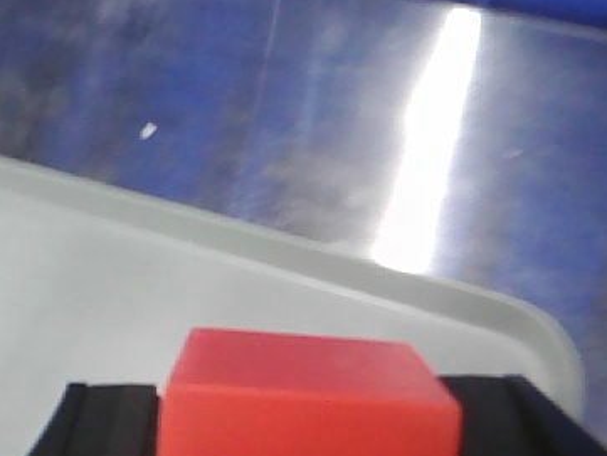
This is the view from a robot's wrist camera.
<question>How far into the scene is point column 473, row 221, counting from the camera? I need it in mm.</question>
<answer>354</answer>
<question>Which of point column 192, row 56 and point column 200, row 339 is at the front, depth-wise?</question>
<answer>point column 200, row 339</answer>
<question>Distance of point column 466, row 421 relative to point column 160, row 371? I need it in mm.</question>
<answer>257</answer>
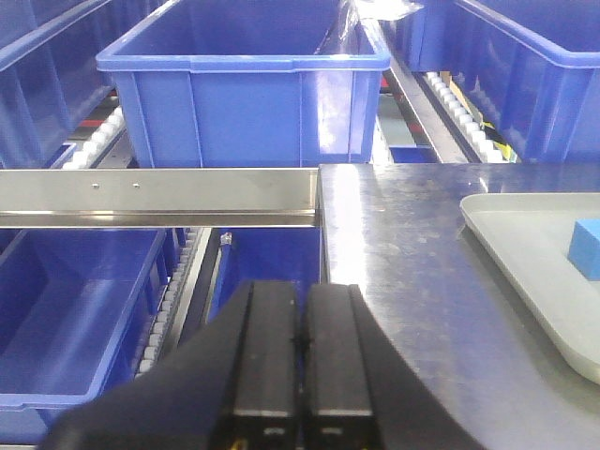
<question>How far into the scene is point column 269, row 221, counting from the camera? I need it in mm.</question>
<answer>624</answer>
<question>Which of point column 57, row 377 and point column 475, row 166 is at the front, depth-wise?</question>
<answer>point column 475, row 166</answer>
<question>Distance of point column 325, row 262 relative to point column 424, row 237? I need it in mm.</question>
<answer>94</answer>
